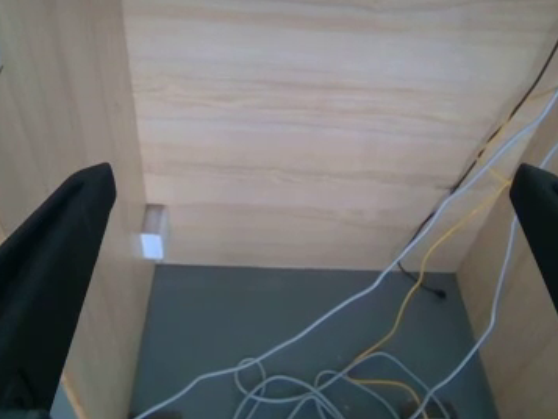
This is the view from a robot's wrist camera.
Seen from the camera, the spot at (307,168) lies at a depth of 104 centimetres.
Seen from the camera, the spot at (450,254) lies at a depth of 126 centimetres.
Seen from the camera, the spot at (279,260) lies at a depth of 125 centimetres.
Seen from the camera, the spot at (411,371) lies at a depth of 114 centimetres.
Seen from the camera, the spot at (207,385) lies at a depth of 108 centimetres.
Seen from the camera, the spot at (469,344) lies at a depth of 119 centimetres.
